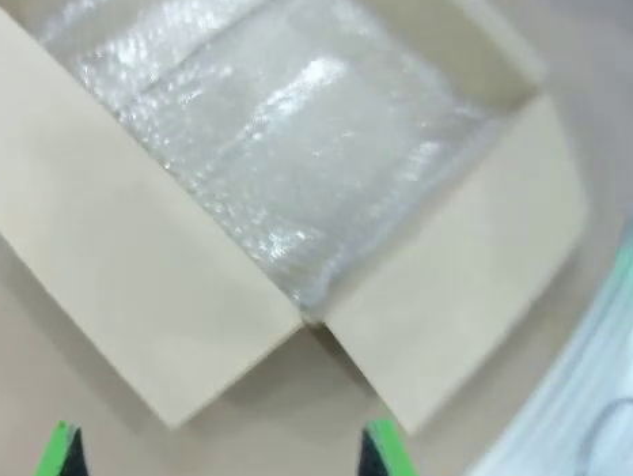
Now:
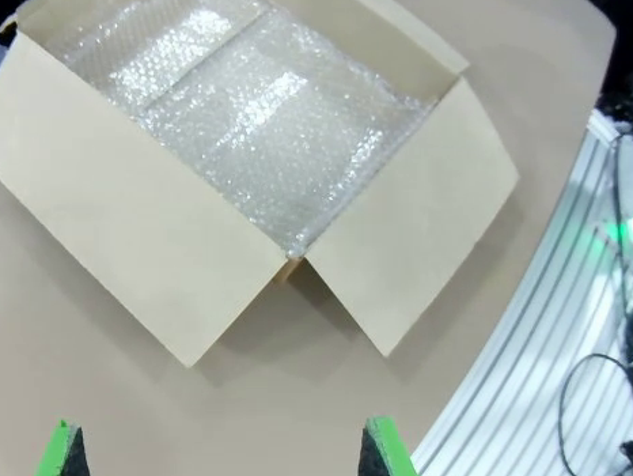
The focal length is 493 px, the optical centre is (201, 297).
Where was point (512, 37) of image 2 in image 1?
[585, 38]
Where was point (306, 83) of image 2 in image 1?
[344, 72]
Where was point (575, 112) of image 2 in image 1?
out of view
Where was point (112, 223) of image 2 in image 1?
[84, 250]
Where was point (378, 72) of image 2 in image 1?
[434, 66]
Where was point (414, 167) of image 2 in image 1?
[478, 208]
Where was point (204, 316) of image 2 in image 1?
[192, 378]
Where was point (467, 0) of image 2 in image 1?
out of view
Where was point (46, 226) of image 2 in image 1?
[9, 243]
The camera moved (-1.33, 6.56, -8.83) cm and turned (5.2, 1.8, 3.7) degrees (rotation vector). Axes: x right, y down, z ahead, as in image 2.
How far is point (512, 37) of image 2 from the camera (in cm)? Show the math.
In image 1: (585, 38)
Lens distortion: too large to triangulate
Depth: about 51.5 cm
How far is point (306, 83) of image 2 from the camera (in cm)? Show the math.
In image 1: (344, 72)
Lens distortion: too large to triangulate
Depth: about 49.4 cm
